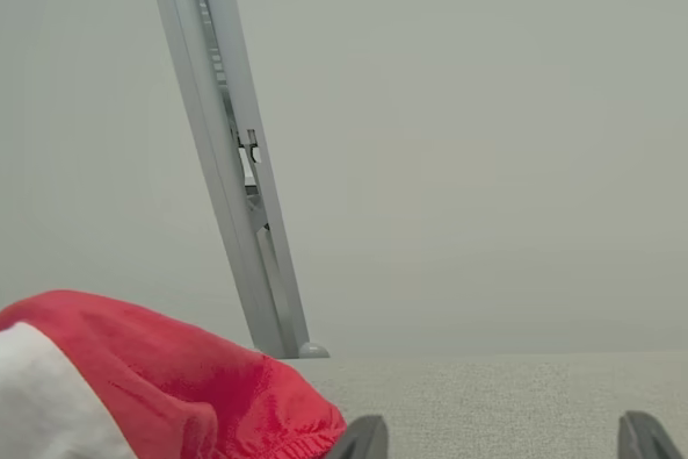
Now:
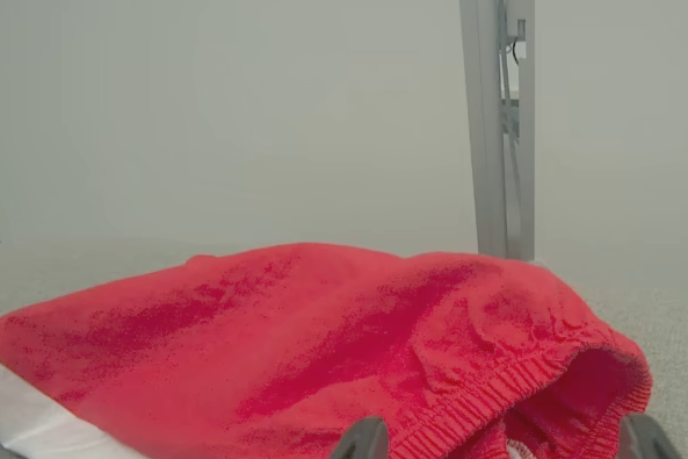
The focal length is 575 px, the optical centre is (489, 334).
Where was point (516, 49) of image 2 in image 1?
[252, 152]
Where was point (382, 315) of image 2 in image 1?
hidden
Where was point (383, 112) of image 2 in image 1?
[126, 214]
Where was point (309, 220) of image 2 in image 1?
hidden
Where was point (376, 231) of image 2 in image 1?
hidden
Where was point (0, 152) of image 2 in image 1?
out of view
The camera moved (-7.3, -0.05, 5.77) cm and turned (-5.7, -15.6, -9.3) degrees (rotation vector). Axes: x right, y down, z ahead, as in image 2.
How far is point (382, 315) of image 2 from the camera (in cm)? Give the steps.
Match in image 1: hidden, so can't triangulate
Estimated depth ≈ 22.3 cm
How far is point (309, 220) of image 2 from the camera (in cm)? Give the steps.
Match in image 1: hidden, so can't triangulate
Estimated depth ≈ 77.0 cm
